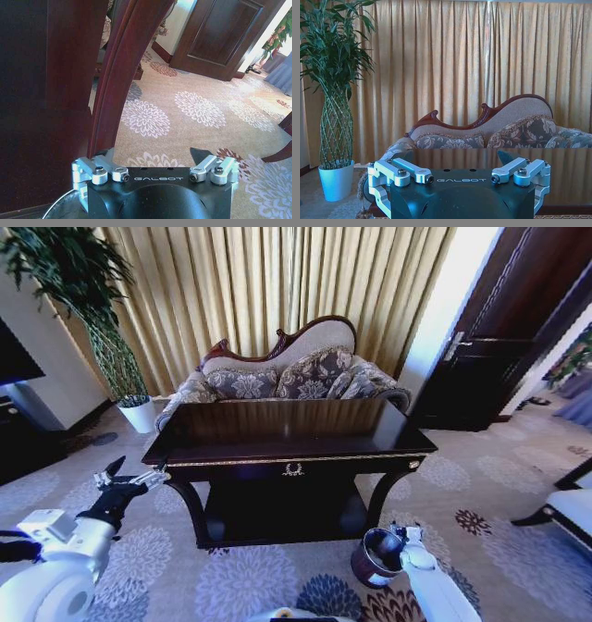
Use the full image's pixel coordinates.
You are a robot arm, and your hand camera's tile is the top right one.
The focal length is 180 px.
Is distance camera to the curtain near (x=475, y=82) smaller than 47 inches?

Nope.

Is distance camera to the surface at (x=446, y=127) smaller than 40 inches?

Nope.

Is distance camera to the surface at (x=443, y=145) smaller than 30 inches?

Nope.

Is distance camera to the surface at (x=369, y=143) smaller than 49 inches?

Nope.

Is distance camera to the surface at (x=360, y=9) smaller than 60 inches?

Nope.

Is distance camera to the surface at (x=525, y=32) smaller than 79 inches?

Nope.

